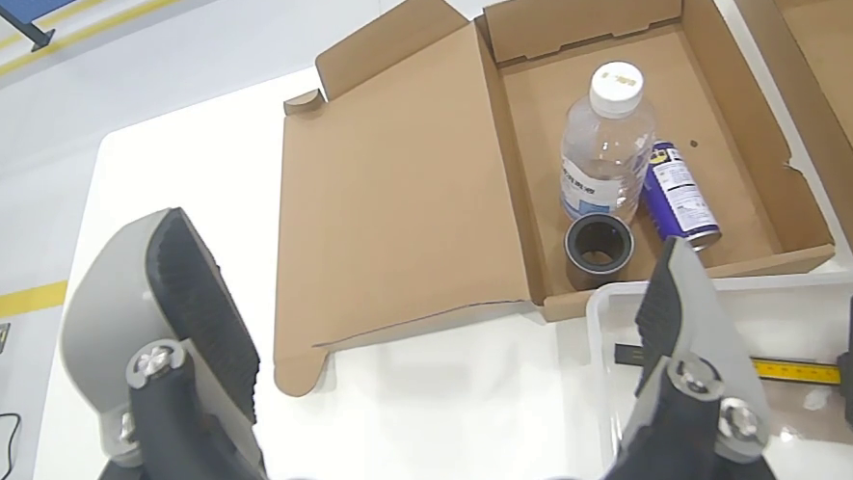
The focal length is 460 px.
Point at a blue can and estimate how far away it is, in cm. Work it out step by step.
Position in the image: (679, 192)
Edge pixels: (647, 211), (697, 185)
Span in pixels = √((697 - 647)² + (211 - 185)²) = 56 px
Actual span ≈ 4.4 cm
Depth = focal length · actual span / span in pixels = 460 · 4.4 / 56 = 36.1 cm
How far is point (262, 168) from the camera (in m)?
0.57
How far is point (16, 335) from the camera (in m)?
1.65
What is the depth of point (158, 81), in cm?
211.2
